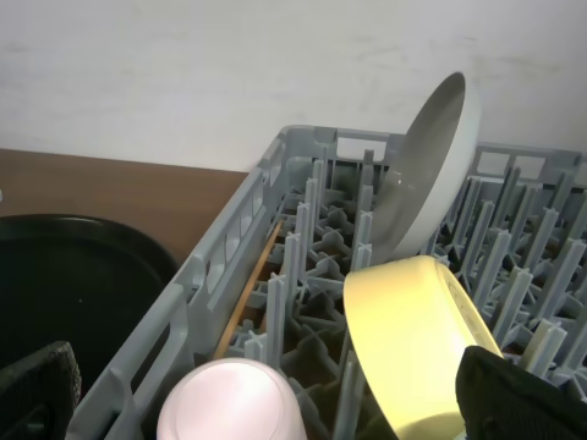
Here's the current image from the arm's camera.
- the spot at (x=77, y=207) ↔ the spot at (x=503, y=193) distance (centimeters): 54
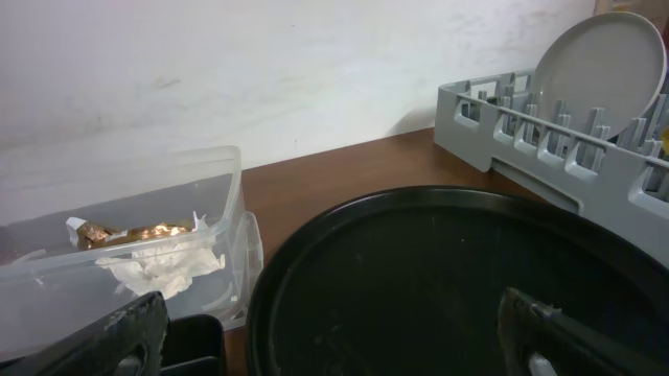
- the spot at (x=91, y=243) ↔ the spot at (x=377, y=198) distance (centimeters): 36
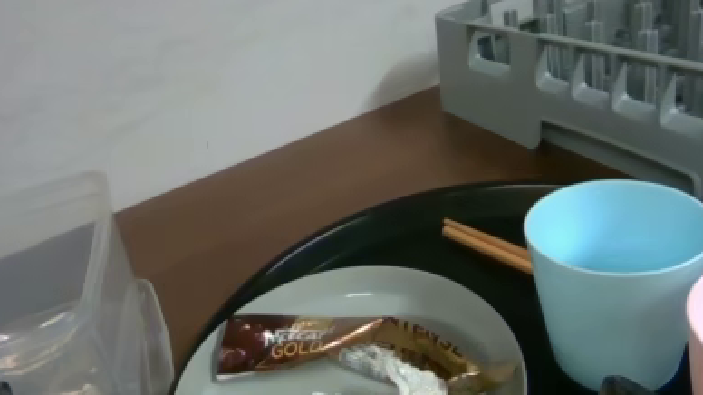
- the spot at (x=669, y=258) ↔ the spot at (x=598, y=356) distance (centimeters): 6
